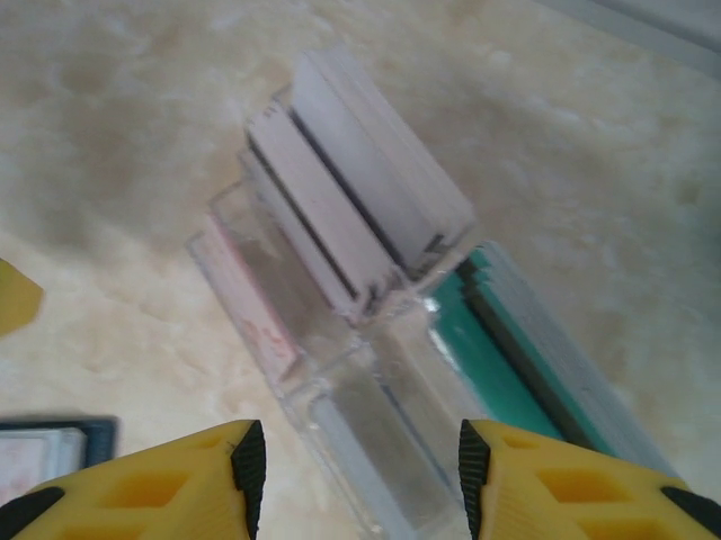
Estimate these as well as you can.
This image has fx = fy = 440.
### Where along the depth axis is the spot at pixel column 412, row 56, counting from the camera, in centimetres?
~29.4 centimetres

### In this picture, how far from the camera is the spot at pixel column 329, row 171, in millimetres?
~178 millimetres

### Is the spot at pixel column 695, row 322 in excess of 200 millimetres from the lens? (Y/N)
Y

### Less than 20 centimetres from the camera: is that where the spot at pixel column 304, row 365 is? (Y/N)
N

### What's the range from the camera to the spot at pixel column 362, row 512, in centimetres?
~23.1 centimetres

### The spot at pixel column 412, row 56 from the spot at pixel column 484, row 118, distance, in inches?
~2.6 inches

